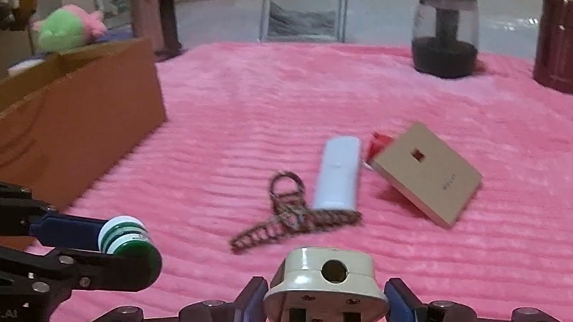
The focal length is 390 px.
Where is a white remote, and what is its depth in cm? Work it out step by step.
Position in the image: (339, 172)
Endpoints: (319, 171), (359, 175)
Apparent span = √((359 - 319)² + (175 - 171)²) = 40 px
Real span ≈ 3.9 cm
Depth = focal length · real span / apparent span = 390 · 3.9 / 40 = 38.0 cm
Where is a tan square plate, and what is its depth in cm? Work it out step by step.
Position in the image: (427, 180)
Endpoints: (393, 142), (466, 204)
Apparent span = √((466 - 393)² + (204 - 142)²) = 96 px
Real span ≈ 8.8 cm
Depth = focal length · real span / apparent span = 390 · 8.8 / 96 = 35.8 cm
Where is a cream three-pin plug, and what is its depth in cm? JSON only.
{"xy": [323, 284], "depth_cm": 11.6}
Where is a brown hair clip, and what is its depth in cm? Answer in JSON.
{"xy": [291, 221], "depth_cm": 32.4}
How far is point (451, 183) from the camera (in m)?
0.347
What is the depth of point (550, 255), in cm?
28.5
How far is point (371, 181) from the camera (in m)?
0.376
